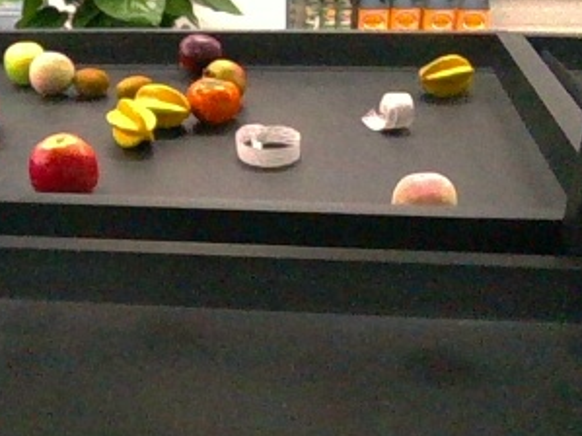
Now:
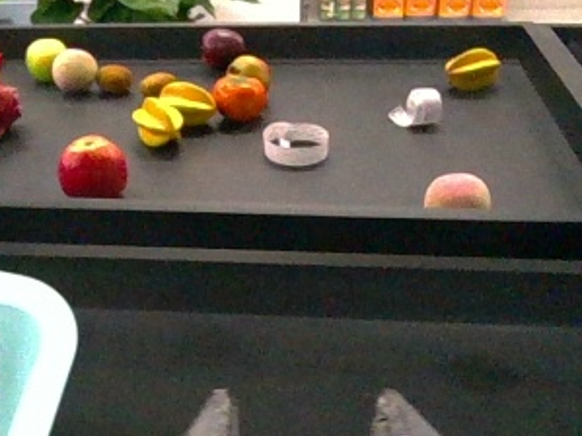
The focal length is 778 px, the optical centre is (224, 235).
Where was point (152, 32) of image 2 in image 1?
[131, 37]
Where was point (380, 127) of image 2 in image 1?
[353, 130]
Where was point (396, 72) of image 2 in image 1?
[371, 79]
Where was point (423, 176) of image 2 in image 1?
[393, 176]
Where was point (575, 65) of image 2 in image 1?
[545, 70]
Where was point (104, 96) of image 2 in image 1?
[80, 99]
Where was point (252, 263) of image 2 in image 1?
[215, 256]
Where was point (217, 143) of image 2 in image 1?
[190, 144]
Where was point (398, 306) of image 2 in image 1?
[361, 300]
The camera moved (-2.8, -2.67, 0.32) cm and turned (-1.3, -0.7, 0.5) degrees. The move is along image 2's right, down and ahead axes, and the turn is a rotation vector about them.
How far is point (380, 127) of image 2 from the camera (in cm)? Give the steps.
In image 1: (353, 130)
Lens distortion: small
Without the rotation = (353, 130) rotated by (1.3, 0.7, -0.5) degrees = (362, 111)
Shift in x = 362 − 380 = -18 px
Pixels from centre = 362 − 224 = 138 px
Depth = (focal length × move right − pixels from centre × move ahead) / shift = (778 × (-2.8) − 138 × 0.32) / (-18) = (-2178.4 − 44.16) / (-18) = -2222.56 / (-18) = 123.5 cm
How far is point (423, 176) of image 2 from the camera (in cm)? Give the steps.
In image 1: (393, 176)
Lens distortion: small
Without the rotation = (393, 176) rotated by (1.3, 0.7, -0.5) degrees = (403, 157)
Shift in x = 403 − 423 = -20 px
Pixels from centre = 403 − 224 = 179 px
Depth = (focal length × move right − pixels from centre × move ahead) / shift = (778 × (-2.8) − 179 × 0.32) / (-20) = (-2178.4 − 57.28) / (-20) = -2235.68 / (-20) = 111.8 cm
